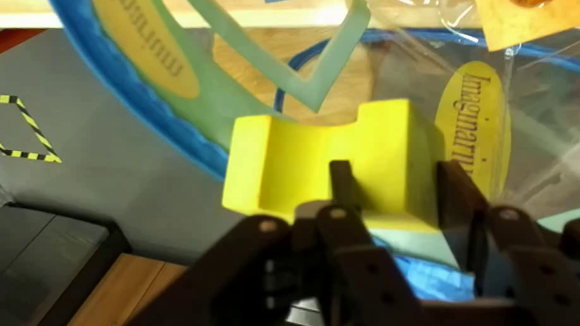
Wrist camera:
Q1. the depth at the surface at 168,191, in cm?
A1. Approx. 223.7 centimeters.

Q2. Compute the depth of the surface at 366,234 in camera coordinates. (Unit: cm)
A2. Approx. 11.6 centimeters.

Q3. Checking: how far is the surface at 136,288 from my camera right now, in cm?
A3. Approx. 252.7 centimeters.

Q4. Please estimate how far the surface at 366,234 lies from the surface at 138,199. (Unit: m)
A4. Approx. 2.404 meters.

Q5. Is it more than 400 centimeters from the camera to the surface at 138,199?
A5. No.

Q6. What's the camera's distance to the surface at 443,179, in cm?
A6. Approx. 15.7 centimeters.

